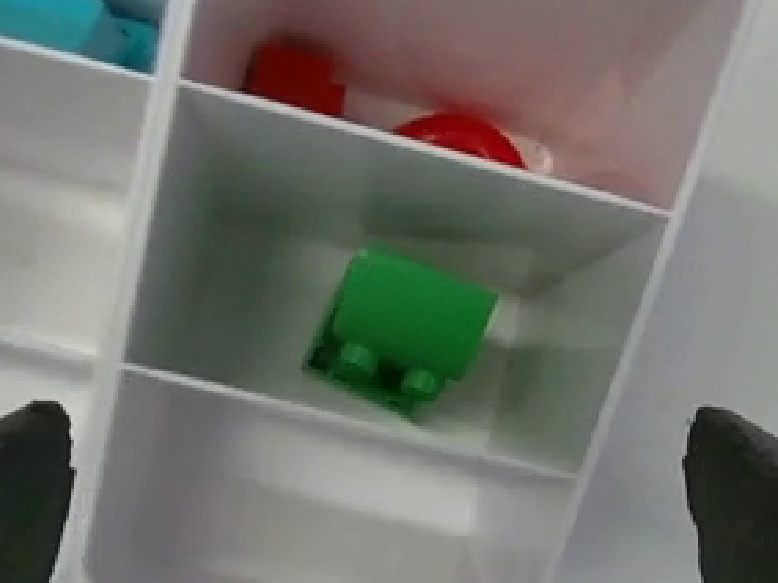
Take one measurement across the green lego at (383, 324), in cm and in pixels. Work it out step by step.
True size ≈ 3.2 cm
Endpoints: (334, 302), (467, 362)
Size in pixels = √((467 − 334)² + (362 − 302)²) = 146 px
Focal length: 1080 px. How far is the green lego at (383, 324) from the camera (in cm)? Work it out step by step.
Distance from the camera = focal length × true size / size in pixels = 1080 × 3.2 / 146 = 23.7 cm
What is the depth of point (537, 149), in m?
0.31
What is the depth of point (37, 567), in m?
0.14
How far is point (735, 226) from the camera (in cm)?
32.0
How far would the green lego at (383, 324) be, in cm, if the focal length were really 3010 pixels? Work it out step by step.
Distance from the camera = focal length × true size / size in pixels = 3010 × 3.2 / 146 = 66.0 cm
